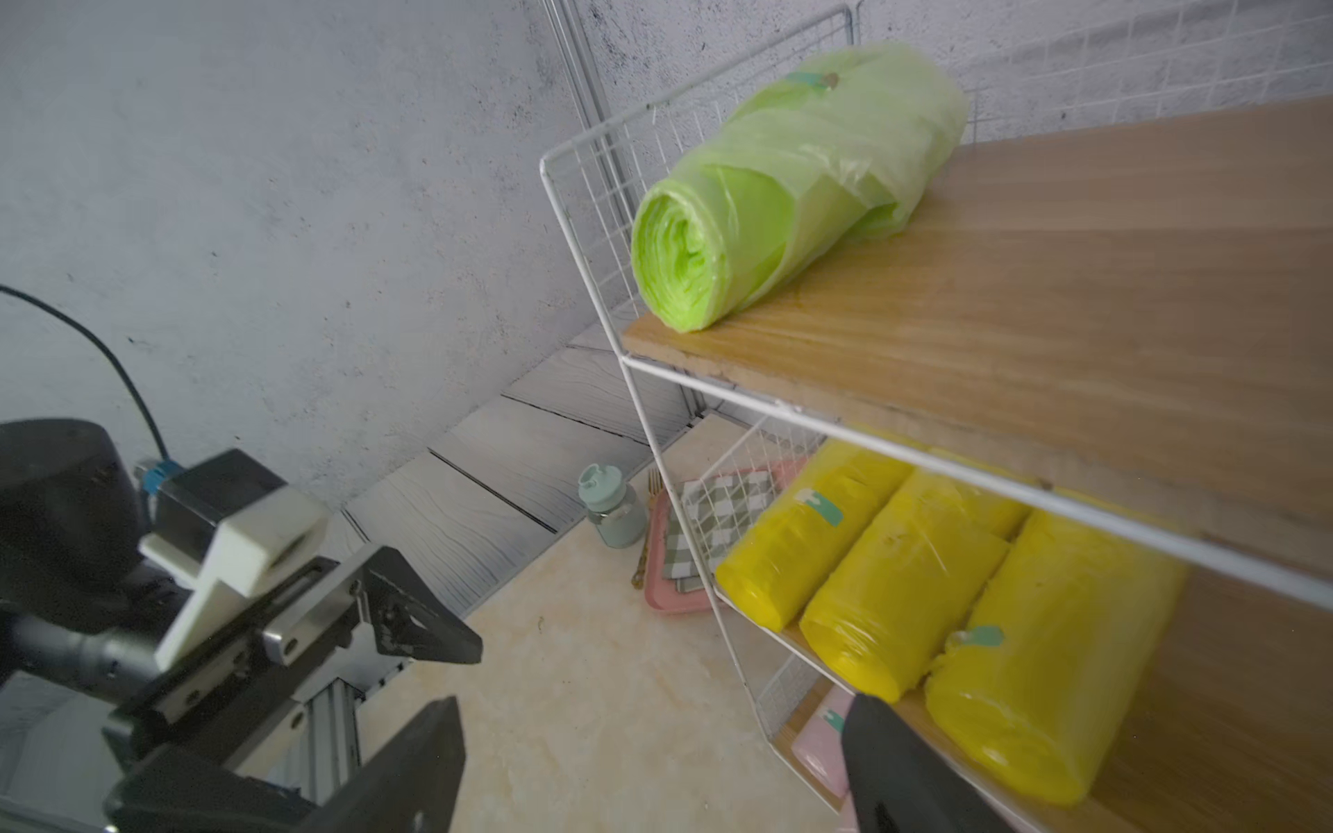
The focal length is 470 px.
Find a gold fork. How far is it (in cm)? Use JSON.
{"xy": [636, 582], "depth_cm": 63.1}
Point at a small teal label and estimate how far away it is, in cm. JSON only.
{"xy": [807, 495], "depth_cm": 26.2}
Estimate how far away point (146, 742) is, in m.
0.18
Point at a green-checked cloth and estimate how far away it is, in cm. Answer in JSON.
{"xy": [724, 501], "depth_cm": 66.0}
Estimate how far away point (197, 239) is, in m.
0.47
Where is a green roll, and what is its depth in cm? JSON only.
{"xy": [816, 166], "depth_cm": 14.7}
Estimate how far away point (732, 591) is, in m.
0.26
